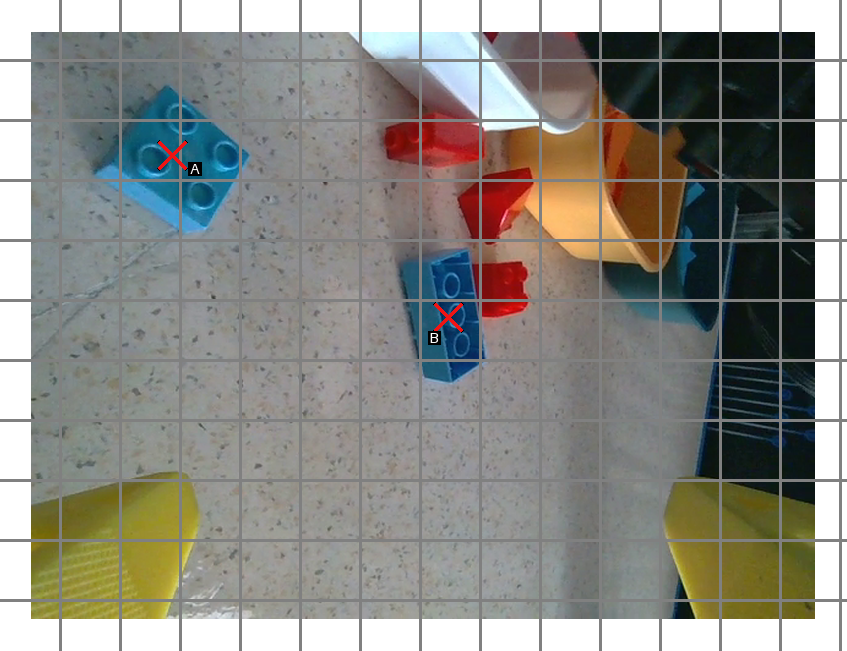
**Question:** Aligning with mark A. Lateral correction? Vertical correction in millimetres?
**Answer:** Left: 80 mm, then up: 53 mm.

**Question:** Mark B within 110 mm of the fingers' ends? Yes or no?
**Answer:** No.

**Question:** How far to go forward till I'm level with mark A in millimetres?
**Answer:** 84 mm.

